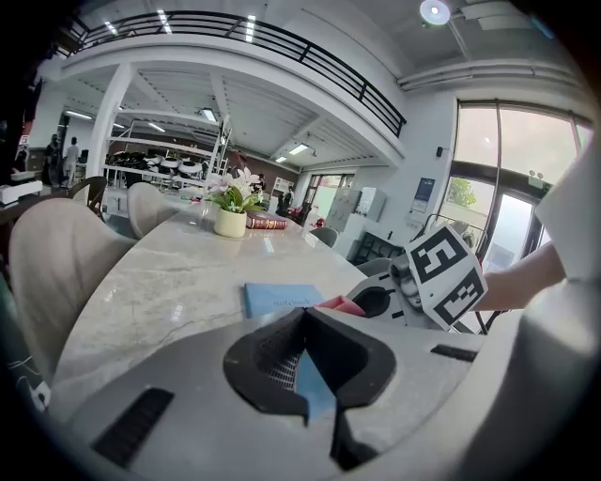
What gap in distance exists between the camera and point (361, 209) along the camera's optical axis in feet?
9.901

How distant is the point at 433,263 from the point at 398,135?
411.7 centimetres

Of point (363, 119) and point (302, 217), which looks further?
point (302, 217)

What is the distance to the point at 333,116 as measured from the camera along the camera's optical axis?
1.799 meters

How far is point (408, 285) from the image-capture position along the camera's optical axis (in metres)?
0.136

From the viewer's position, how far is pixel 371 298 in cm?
18.6

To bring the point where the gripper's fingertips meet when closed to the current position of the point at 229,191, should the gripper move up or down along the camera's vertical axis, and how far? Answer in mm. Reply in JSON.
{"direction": "up", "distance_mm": 194}

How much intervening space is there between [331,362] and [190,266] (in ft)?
0.939

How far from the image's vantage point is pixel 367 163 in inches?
129.54

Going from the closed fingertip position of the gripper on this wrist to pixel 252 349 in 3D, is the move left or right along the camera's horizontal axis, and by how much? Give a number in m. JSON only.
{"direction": "left", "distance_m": 0.030}

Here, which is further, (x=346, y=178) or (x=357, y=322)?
(x=346, y=178)

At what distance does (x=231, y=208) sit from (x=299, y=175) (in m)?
5.297

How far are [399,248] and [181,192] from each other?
4.248 metres

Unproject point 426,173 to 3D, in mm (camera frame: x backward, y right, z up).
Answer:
(-2071, 2423, 1277)

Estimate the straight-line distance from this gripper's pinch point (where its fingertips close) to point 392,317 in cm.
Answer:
10.5

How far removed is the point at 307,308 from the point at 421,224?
9.805ft

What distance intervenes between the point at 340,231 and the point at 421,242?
3390 mm

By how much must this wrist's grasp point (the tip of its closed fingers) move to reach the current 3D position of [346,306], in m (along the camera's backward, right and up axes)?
(-0.053, 0.048, -0.031)

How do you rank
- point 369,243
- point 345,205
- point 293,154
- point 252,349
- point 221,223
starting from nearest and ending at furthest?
point 252,349 < point 221,223 < point 369,243 < point 345,205 < point 293,154

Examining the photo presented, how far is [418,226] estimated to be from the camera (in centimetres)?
217.7

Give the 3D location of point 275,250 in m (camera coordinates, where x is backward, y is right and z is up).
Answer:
(-0.450, -0.084, -0.037)

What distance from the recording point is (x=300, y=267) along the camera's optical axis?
15.76 inches

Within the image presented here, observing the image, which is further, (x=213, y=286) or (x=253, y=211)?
(x=253, y=211)

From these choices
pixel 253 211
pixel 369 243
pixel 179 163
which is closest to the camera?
pixel 253 211

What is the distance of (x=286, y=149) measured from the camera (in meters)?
4.307

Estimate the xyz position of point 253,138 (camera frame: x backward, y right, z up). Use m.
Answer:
(-4.147, -1.679, 3.470)

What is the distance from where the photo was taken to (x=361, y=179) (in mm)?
3547
